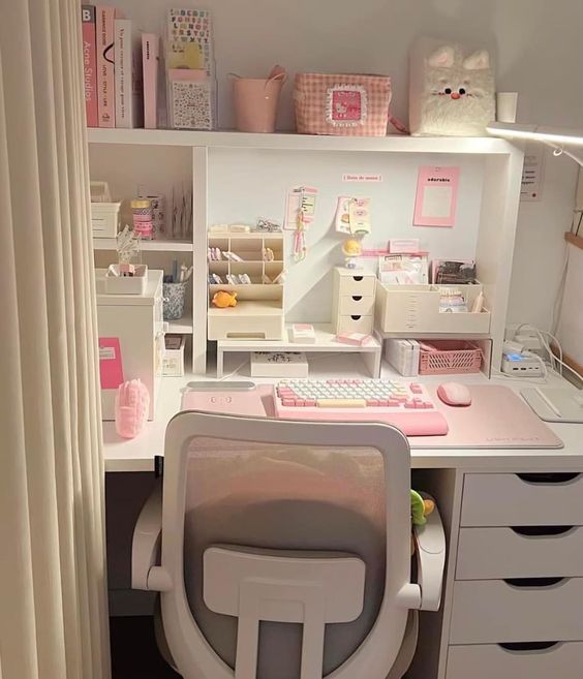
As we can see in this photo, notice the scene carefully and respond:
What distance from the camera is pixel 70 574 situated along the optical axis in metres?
1.38

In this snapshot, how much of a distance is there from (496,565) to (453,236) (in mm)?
1003

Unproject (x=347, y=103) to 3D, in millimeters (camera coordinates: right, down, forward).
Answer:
(146, -609, 2139)

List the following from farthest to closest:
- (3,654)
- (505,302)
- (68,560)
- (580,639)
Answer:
1. (505,302)
2. (580,639)
3. (68,560)
4. (3,654)

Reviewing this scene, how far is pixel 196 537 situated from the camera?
1.60 metres

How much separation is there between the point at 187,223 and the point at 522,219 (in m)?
0.99

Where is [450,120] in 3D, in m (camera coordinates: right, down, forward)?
(0.42, -0.58, 2.21)

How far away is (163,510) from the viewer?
1557 mm

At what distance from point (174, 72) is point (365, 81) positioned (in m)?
0.49

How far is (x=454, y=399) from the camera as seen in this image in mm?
2068

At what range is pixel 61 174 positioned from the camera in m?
1.29

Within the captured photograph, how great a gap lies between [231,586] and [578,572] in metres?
0.85

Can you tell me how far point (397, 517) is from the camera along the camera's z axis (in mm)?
1514

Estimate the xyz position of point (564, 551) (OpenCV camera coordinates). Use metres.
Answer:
(0.62, 0.48, 1.88)

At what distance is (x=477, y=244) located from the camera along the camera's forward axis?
246cm

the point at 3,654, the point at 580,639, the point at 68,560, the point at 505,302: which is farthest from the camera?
the point at 505,302

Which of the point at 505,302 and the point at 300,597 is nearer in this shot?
the point at 300,597

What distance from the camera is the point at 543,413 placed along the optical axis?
2.04 m

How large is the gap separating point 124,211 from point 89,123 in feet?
1.02

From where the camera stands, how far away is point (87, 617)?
4.97 feet

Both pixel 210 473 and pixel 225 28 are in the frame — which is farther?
pixel 225 28

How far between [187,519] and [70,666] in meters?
0.33

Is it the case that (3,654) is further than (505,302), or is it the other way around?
(505,302)
